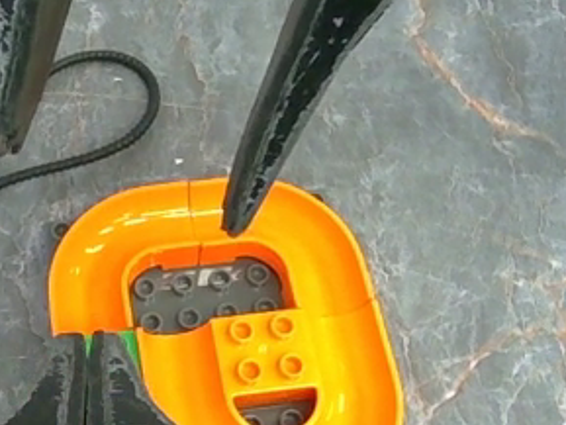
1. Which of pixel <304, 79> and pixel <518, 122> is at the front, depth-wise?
pixel <304, 79>
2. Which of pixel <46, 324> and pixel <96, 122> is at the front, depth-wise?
pixel <46, 324>
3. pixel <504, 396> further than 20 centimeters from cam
Yes
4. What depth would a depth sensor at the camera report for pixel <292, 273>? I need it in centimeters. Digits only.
34.7
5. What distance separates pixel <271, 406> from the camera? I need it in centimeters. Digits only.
33.1
